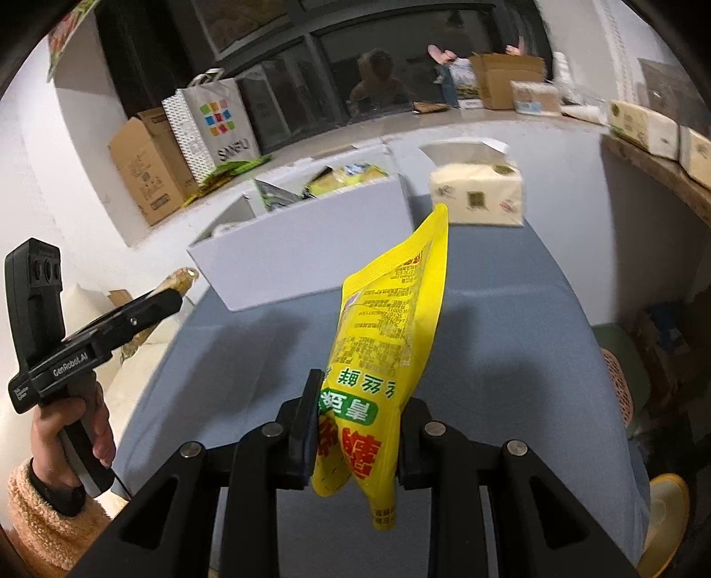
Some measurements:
Relative to the camera, point [434, 468] sits at a depth of 64 millimeters.
Measured point to point, point [207, 328] and point [165, 407] are 142 millimeters apart.
From the lens, point [207, 328] is about 383 millimeters away.
